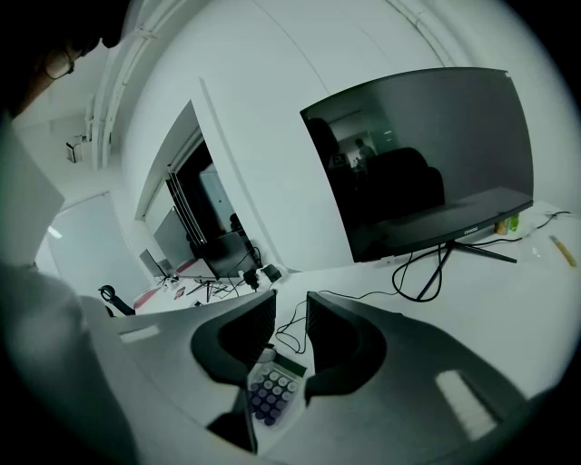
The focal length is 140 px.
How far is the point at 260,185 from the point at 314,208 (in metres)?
0.254

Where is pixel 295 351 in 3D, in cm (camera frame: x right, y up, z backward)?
(1.1, -29.2, -26.4)

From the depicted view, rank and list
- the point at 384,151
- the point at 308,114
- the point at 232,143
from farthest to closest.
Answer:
the point at 232,143
the point at 308,114
the point at 384,151

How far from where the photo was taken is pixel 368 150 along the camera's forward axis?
0.725ft

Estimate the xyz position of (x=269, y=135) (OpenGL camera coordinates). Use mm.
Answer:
(-86, 373, -480)

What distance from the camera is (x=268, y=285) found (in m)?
0.539

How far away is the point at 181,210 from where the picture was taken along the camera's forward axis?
43.13 inches

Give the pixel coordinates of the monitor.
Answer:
[427,155]

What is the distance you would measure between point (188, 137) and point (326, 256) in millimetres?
1226

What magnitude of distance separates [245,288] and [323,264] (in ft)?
1.260

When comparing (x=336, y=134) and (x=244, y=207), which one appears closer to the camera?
(x=336, y=134)

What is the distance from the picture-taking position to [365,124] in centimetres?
20.2

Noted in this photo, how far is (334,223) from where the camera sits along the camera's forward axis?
0.533m

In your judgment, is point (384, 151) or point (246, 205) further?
point (246, 205)

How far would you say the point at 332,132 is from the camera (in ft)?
0.756

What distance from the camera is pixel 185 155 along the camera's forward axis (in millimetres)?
866

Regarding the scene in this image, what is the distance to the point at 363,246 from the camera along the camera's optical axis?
303 mm

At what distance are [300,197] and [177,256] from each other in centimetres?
76.1
